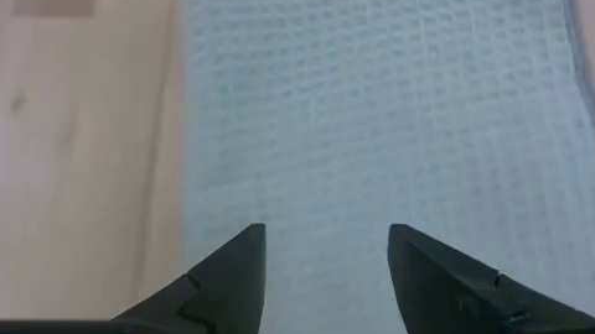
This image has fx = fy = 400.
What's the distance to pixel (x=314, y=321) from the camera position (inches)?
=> Roughly 6.9 inches.
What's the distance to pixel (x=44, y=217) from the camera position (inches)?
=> Roughly 7.6 inches.
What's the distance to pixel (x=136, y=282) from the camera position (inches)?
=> Roughly 7.3 inches.
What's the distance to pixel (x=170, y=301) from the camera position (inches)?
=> Roughly 2.5 inches.
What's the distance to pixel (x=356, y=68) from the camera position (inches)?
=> Roughly 7.7 inches.
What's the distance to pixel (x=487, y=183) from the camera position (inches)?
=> Roughly 7.1 inches.
